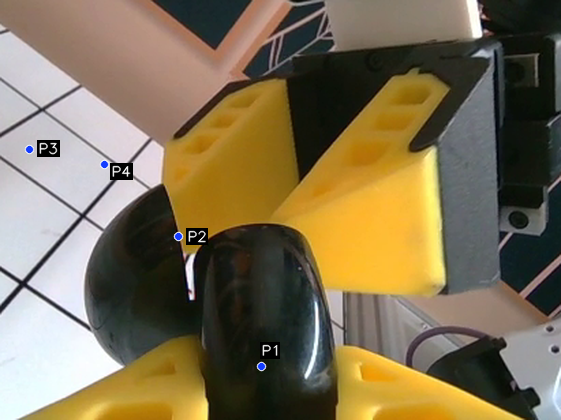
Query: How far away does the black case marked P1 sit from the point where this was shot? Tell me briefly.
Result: 0.071 m from the camera.
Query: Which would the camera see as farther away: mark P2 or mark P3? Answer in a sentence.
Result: Mark P3 is the farther one.
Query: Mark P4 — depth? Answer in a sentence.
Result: The depth is 0.534 m.
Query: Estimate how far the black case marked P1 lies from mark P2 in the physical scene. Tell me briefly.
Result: Straight line: 0.061 m.
